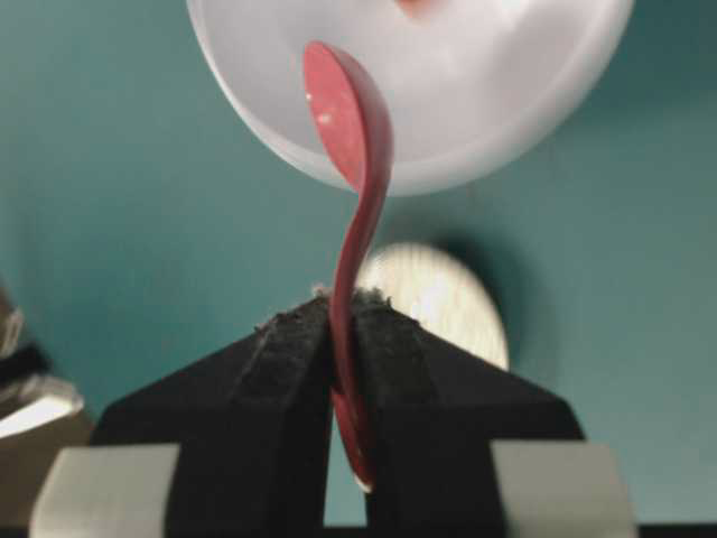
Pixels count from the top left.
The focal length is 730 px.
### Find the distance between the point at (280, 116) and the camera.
269 millimeters

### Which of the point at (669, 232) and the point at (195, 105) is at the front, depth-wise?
the point at (669, 232)

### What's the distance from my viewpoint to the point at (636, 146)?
278 millimeters

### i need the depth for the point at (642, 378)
305 millimeters

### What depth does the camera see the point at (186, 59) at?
348 millimeters

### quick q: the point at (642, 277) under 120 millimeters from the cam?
nope

